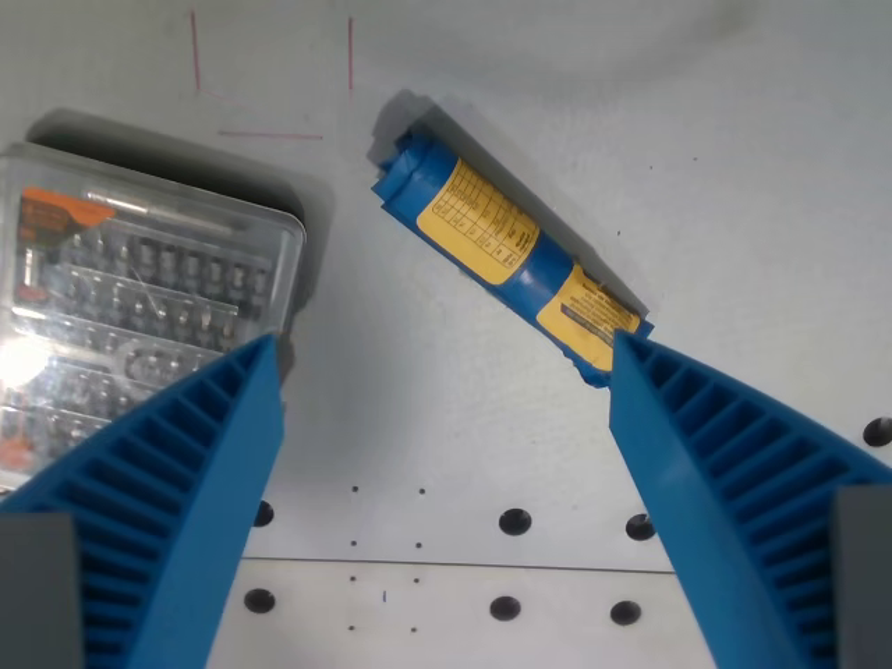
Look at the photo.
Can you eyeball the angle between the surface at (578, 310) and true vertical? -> 80°
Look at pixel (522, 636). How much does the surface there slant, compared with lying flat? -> 0°
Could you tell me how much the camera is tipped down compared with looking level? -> 67°
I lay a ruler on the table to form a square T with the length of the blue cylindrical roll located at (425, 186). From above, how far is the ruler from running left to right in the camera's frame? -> 47°
